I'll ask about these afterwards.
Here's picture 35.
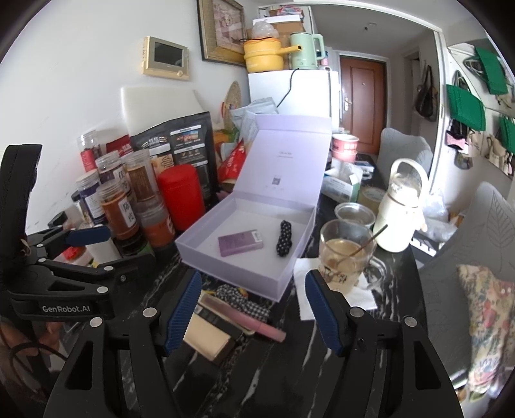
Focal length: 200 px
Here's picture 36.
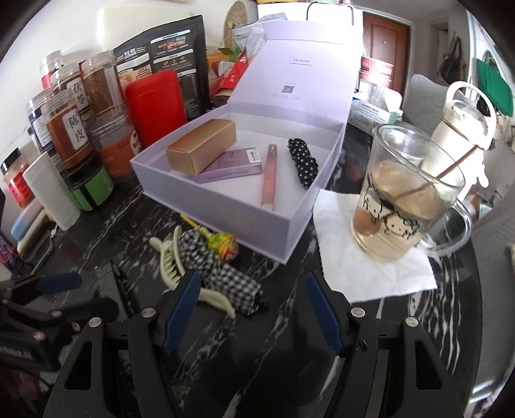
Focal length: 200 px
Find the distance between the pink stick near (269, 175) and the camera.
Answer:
That's 9.2 inches.
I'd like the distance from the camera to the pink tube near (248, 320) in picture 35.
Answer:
About 9.9 inches from the camera.
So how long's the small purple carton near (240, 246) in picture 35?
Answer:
Somewhere around 3.6 inches.
